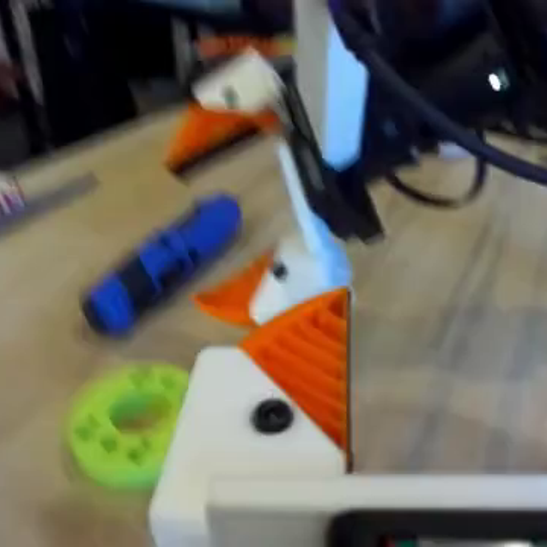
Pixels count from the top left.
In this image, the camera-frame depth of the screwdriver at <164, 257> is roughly 47.6 centimetres.
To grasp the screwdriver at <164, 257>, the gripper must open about 4.8 centimetres.
